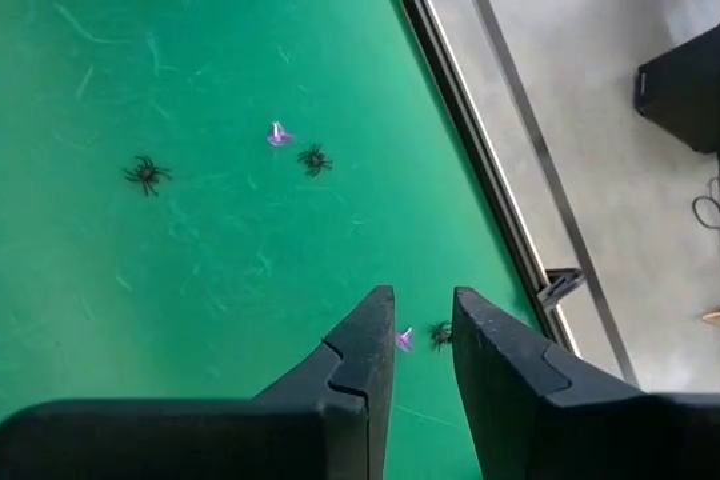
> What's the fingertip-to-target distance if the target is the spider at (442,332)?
0.355 meters
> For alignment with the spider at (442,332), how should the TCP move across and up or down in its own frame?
right 0.041 meters; down 0.195 meters
